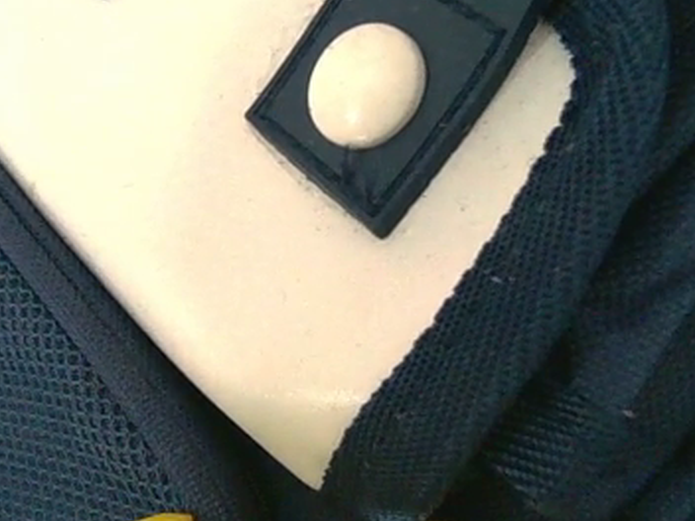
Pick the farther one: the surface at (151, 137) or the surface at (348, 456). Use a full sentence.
Between the surface at (151, 137) and the surface at (348, 456), the object deeper in the scene is the surface at (151, 137).
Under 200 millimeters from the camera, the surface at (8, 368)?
yep
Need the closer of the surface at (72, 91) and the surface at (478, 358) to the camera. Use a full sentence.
Of the surface at (72, 91) and the surface at (478, 358), the camera is closer to the surface at (478, 358).
